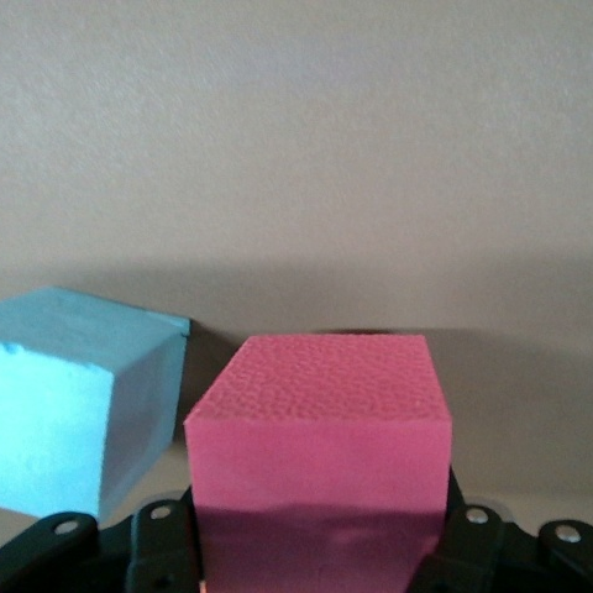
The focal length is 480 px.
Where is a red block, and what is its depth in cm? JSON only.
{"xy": [318, 437], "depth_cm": 11.0}
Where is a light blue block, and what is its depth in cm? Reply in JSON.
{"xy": [74, 373], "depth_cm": 14.3}
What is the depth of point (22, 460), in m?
0.15
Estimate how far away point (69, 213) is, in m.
0.19
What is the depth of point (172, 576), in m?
0.09
